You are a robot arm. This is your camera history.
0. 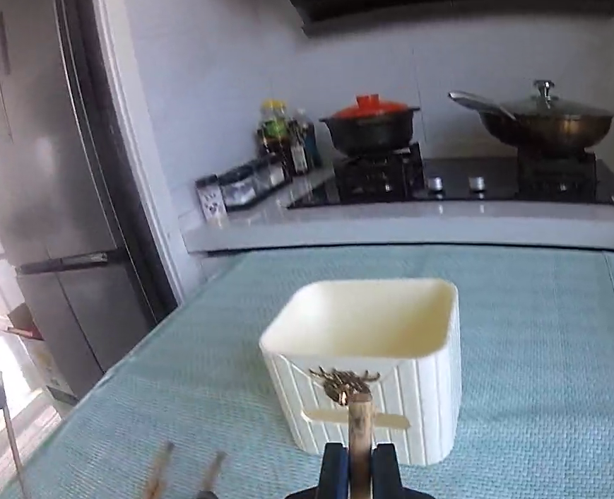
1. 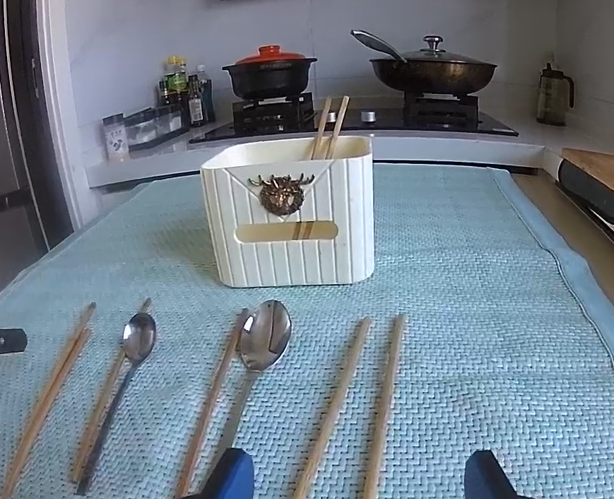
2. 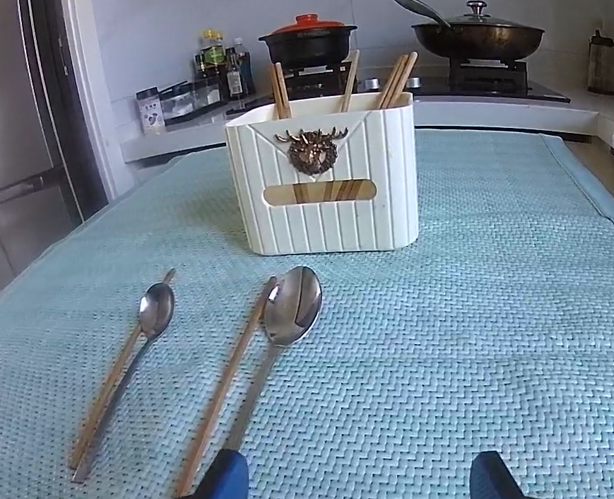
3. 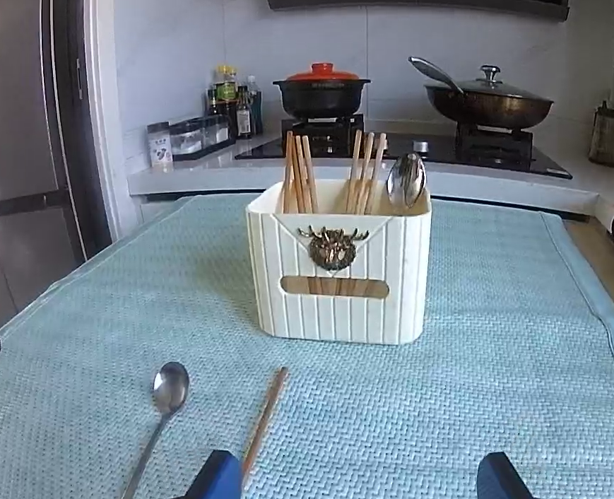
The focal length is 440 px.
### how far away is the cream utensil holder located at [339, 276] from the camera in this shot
~0.368 m

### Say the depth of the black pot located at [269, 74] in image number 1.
~1.043 m

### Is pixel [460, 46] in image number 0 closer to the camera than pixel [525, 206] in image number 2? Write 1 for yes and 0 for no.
0

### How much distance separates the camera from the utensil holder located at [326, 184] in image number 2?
~0.358 m

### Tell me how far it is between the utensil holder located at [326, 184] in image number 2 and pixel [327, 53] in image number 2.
~0.790 m

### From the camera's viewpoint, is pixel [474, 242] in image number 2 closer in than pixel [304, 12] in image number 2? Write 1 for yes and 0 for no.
1

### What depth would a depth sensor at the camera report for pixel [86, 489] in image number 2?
~0.192 m

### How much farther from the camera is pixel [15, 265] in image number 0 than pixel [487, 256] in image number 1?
1.013 m

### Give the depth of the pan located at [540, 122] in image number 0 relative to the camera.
~0.750 m

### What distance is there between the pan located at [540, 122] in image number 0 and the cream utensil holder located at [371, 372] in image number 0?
~0.696 m

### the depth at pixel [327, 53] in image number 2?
~1.013 m

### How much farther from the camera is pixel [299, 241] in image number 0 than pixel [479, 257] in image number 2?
0.549 m

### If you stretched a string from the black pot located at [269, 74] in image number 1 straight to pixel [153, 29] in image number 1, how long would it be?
~0.508 m

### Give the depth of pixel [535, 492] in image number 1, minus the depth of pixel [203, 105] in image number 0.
-0.913 m

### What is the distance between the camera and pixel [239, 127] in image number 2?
~0.350 m

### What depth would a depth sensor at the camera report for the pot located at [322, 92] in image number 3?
~1.025 m

